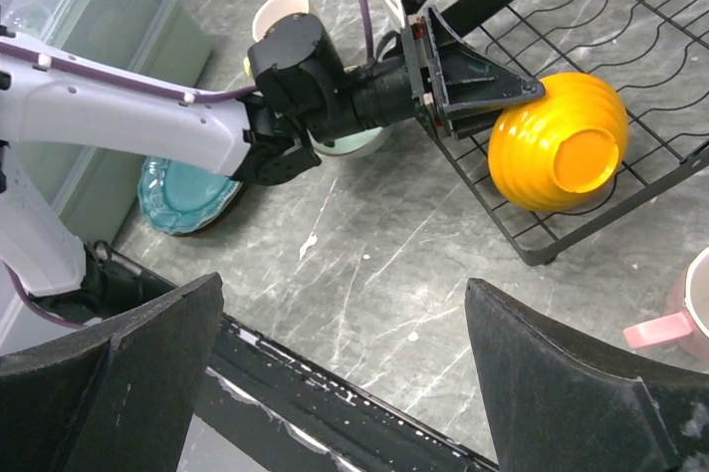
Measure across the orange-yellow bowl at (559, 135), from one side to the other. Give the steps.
Actual size ≈ 9.3 cm
Opposite edges: (526, 104), (598, 191)
Apparent size = √((598 − 526)² + (191 − 104)²) = 113 px
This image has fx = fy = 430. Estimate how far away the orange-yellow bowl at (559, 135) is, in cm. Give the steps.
Distance = focal length × actual size ÷ apparent size = 430 × 9.3 ÷ 113 = 35.4 cm
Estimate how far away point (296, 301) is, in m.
0.524
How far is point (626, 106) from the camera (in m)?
0.436
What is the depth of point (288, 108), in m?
0.362
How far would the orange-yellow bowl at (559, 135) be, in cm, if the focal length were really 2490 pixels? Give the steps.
Distance = focal length × actual size ÷ apparent size = 2490 × 9.3 ÷ 113 = 204.9 cm
